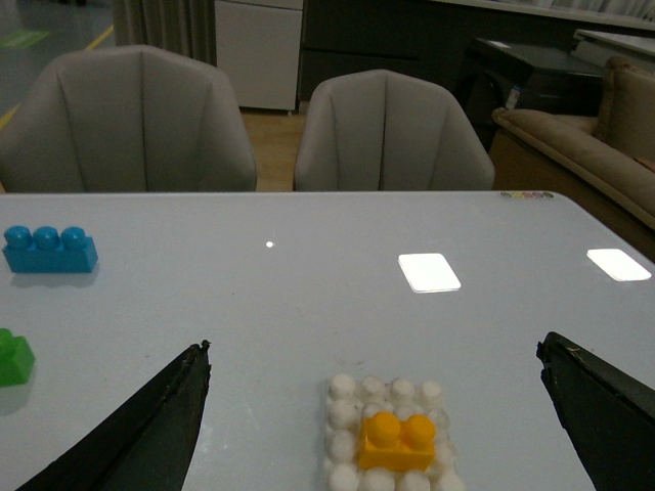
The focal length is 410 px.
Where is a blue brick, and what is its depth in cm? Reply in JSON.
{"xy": [50, 251], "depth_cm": 51.1}
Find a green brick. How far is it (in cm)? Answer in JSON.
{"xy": [12, 358], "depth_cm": 38.7}
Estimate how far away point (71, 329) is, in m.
0.47
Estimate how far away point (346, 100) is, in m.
0.94
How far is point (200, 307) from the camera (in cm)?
52.5
